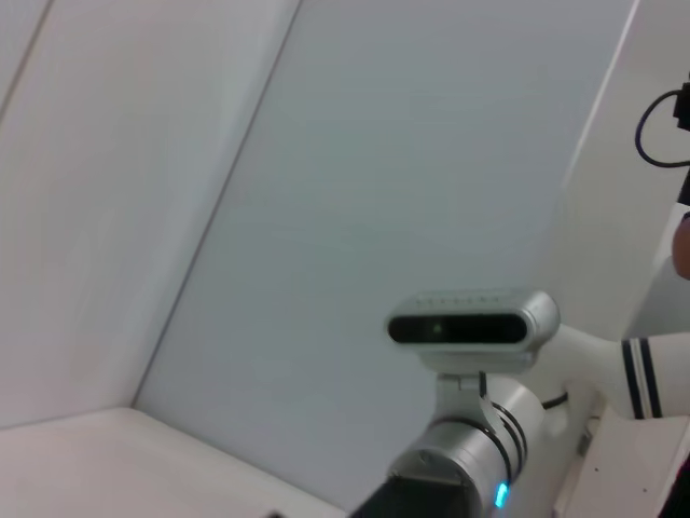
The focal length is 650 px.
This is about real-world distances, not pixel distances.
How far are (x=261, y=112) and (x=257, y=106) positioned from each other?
0.01m

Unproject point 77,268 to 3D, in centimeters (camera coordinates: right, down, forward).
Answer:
(-23.9, 0.6, 60.6)

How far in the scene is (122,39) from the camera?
1.799 feet

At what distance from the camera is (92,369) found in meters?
0.70

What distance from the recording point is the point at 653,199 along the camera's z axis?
1.84m

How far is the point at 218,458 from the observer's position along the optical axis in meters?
0.77

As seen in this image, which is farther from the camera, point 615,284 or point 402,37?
point 615,284

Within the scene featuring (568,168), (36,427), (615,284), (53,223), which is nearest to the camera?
(53,223)

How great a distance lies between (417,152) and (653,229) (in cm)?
136.2

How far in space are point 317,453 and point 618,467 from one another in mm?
1279

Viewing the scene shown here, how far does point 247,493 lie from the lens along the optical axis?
0.70 metres

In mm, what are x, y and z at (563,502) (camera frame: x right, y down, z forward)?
(613, 655, 1806)

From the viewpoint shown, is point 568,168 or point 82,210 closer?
point 82,210

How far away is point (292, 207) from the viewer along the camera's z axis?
802 millimetres

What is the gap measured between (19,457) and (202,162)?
14.02 inches

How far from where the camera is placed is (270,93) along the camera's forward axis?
0.82 m

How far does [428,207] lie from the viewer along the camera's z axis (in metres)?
0.76

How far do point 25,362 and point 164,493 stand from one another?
173mm

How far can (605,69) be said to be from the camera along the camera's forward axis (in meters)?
0.73

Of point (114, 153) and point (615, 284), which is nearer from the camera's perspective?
point (114, 153)

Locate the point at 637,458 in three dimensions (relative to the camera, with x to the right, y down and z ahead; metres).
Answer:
(0.786, 0.515, 1.740)

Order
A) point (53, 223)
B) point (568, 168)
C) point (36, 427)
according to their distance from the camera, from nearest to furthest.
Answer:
point (53, 223) → point (36, 427) → point (568, 168)

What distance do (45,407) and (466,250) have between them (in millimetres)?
469
